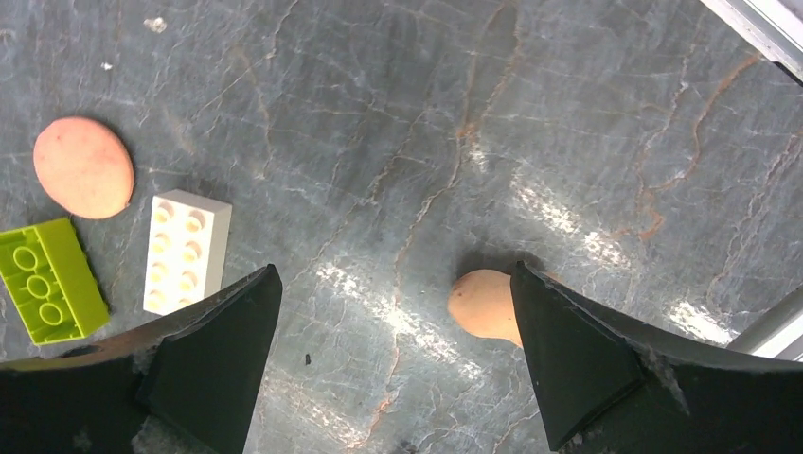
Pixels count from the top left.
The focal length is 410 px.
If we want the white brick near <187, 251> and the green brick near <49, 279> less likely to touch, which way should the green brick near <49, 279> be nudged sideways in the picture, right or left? left
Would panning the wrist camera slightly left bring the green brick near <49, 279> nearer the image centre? yes
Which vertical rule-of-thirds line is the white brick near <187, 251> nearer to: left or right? left
